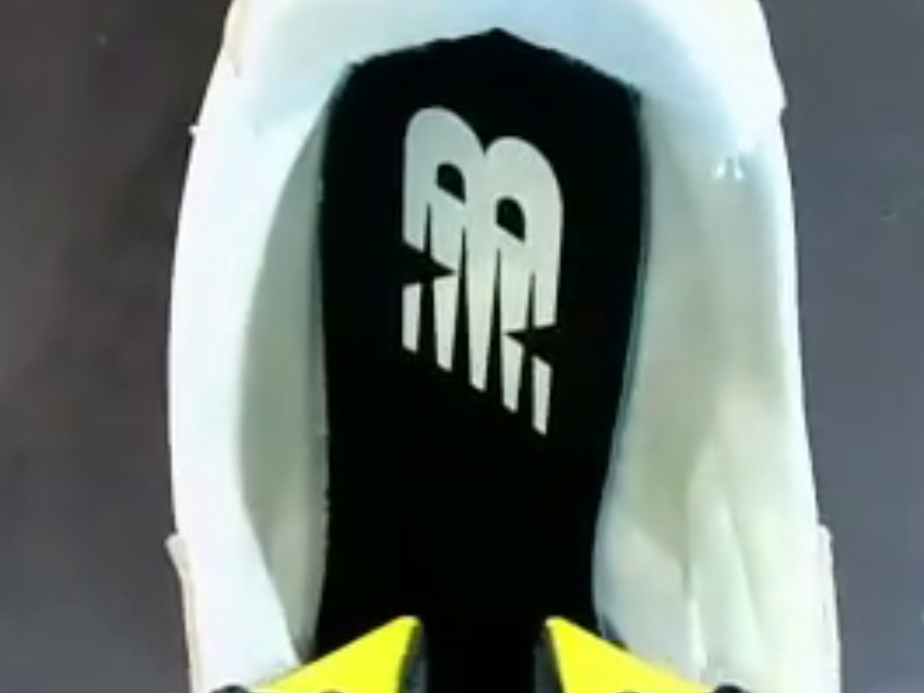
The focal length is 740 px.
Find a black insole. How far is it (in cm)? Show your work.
Pixel: (428, 540)
Opposite edges: (330, 451), (610, 451)
Size in the image = 610 - 330 = 280 px
Physical size: about 5.3 cm
Depth = focal length * physical size / size in the image = 740 * 5.3 / 280 = 14.0 cm
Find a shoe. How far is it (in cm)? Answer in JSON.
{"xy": [484, 295], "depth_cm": 13.3}
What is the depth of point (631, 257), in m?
0.126
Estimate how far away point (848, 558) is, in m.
0.202
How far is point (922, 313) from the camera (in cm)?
17.9
